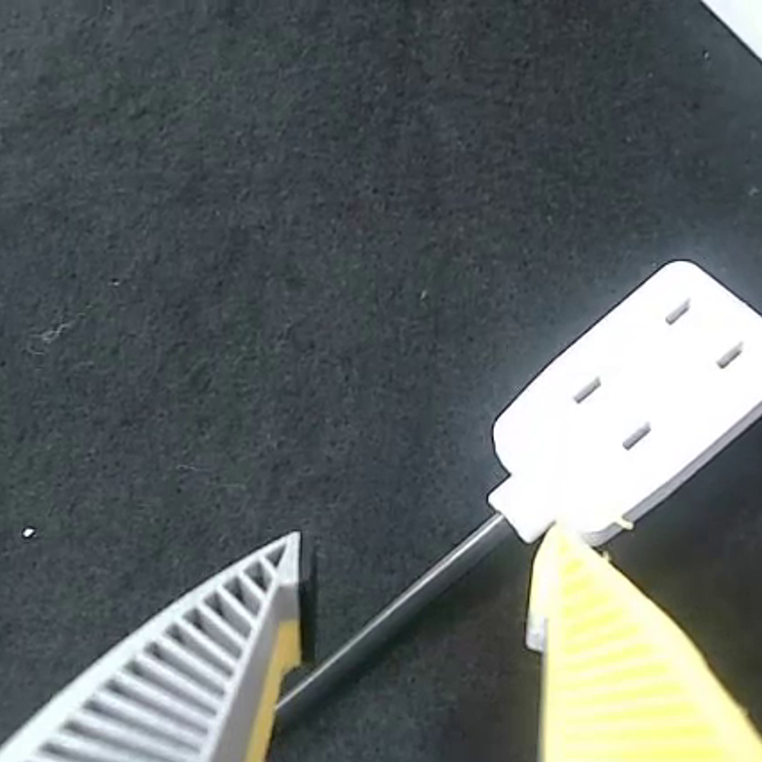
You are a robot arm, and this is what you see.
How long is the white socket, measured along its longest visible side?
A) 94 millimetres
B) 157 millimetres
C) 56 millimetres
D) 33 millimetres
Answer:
C
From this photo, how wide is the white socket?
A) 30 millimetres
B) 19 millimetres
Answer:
A
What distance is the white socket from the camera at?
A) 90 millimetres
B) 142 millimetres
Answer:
B
